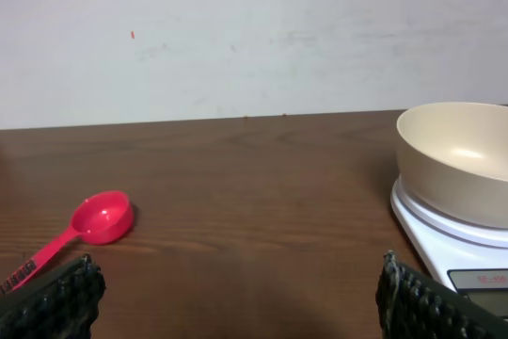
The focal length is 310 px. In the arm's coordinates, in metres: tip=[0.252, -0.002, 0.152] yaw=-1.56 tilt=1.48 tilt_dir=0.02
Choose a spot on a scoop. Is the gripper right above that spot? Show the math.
Scoop: pixel (103, 216)
Spot straight below the gripper: below the image
Gap right in the image ≈ -0.173 m
Gap up in the image ≈ 0.211 m
Image right, in the arm's axes = (cos(yaw), sin(yaw)) = (cos(-1.56), sin(-1.56)) = (0.011, -1.000)
Image up, in the arm's axes = (-sin(yaw), cos(yaw)) = (1.000, 0.011)
Move = gap right · image right + gap up · image up = -0.173 · (0.011, -1.000) + 0.211 · (1.000, 0.011) = (0.209, 0.175) m
Target = tip + move = (0.252, -0.002) + (0.209, 0.175) = (0.461, 0.173) m
Distance to move = √(0.209² + 0.175²) = 0.273 m
Lined up (within 0.02 m)? 0.273 ≥ 0.02, so no
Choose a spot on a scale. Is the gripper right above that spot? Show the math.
Scale: pixel (481, 259)
Spot straight below the gripper: below the image
Gap right in the image ≈ 0.200 m
Gap up in the image ≈ 0.122 m
Image right, in the arm's axes = (cos(yaw), sin(yaw)) = (cos(-1.56), sin(-1.56)) = (0.011, -1.000)
Image up, in the arm's axes = (-sin(yaw), cos(yaw)) = (1.000, 0.011)
Move = gap right · image right + gap up · image up = 0.200 · (0.011, -1.000) + 0.122 · (1.000, 0.011) = (0.124, -0.199) m
Target = tip + move = (0.252, -0.002) + (0.124, -0.199) = (0.376, -0.201) m
Distance to move = √(0.124² + (-0.199)²) = 0.234 m
Lined up (within 0.02 m)? 0.234 ≥ 0.02, so no
